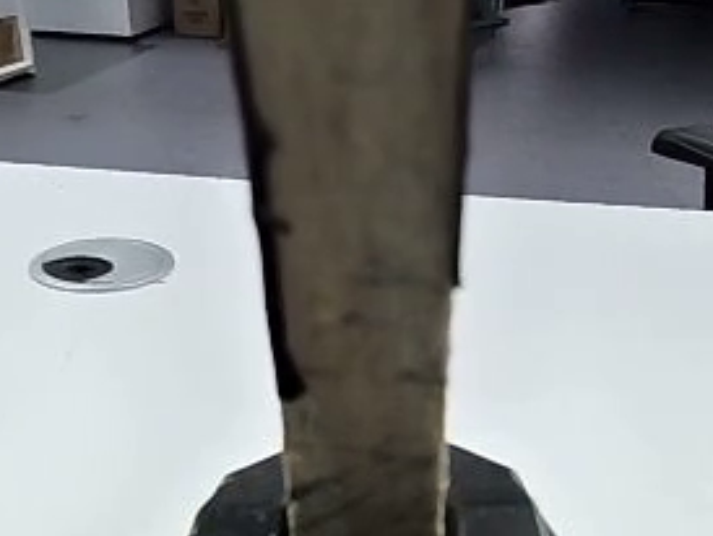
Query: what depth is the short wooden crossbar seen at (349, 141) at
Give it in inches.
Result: 2.1 in
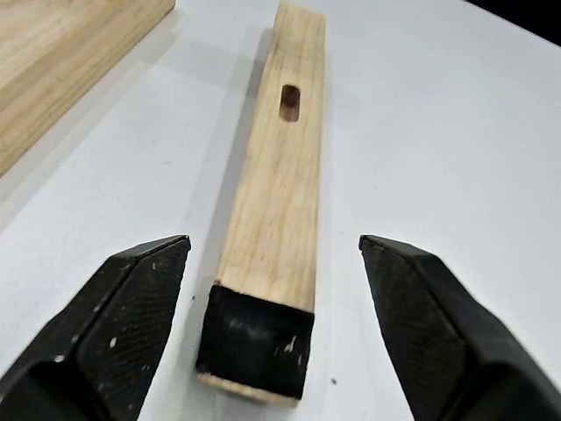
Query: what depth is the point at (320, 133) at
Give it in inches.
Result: 5.8 in
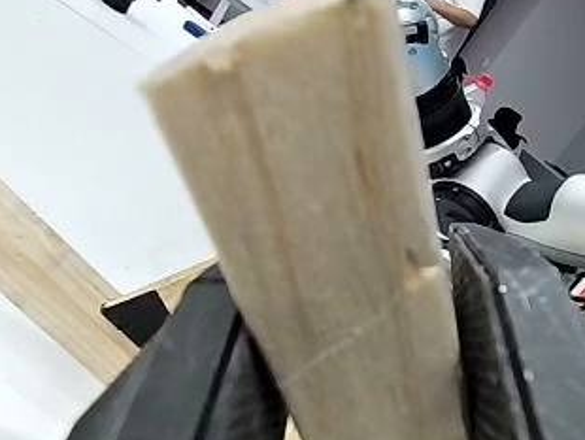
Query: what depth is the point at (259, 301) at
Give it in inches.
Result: 2.7 in
